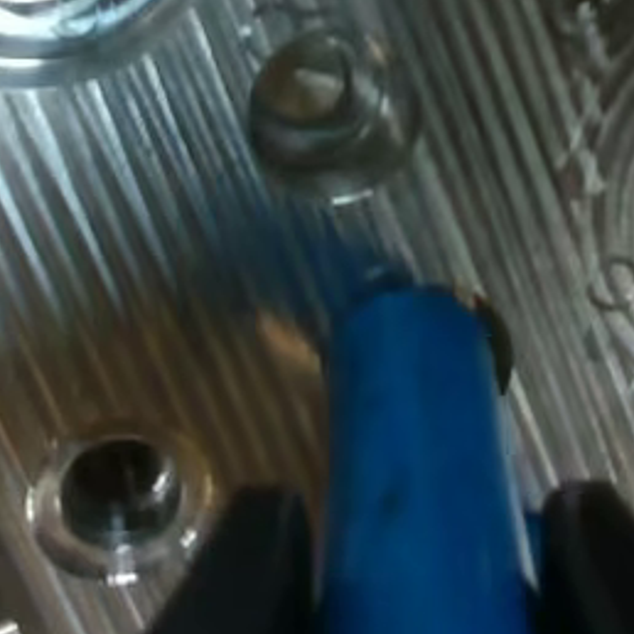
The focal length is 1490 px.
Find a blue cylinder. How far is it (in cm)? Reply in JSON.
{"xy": [423, 605], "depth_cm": 9.4}
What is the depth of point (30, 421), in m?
0.157
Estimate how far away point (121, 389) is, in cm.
15.8
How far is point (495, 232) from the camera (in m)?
0.162
